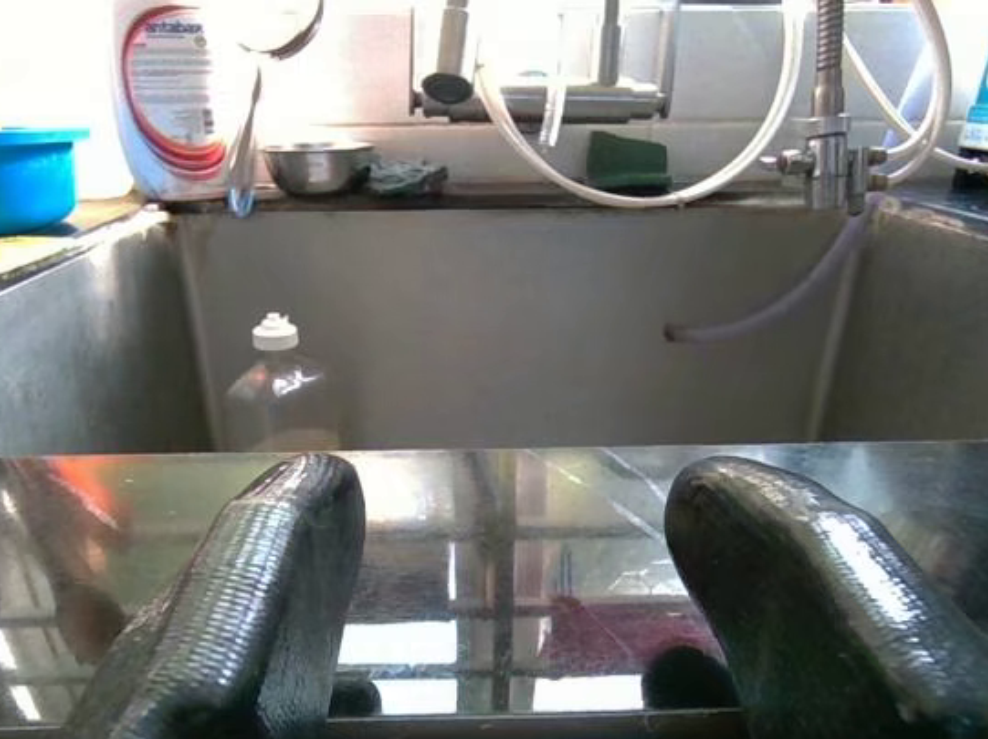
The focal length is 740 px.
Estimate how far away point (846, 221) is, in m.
0.531
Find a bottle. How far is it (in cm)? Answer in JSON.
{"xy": [280, 405], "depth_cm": 47.8}
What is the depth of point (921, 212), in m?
0.479
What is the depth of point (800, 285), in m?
0.552
